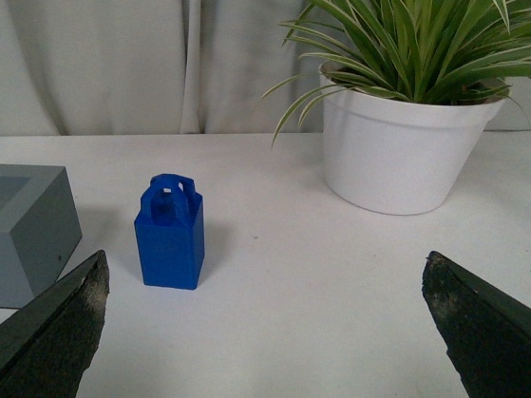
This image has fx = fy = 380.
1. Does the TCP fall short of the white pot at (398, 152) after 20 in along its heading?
no
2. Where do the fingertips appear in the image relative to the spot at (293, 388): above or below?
above
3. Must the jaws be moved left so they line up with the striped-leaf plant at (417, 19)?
no
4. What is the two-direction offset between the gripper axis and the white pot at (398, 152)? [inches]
6.1 in to the right / 3.7 in down
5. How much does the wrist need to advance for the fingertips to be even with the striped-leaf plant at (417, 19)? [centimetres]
28.8 cm
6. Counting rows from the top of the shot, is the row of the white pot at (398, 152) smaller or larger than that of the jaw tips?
smaller
